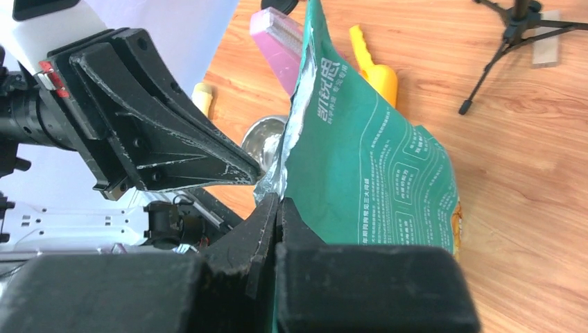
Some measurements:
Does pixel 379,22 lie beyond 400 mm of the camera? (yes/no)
yes
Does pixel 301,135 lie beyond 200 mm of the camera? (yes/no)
no
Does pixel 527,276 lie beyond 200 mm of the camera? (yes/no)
yes
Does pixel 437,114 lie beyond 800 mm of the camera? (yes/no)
no
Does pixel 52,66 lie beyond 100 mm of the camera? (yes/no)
yes
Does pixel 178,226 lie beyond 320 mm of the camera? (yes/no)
yes
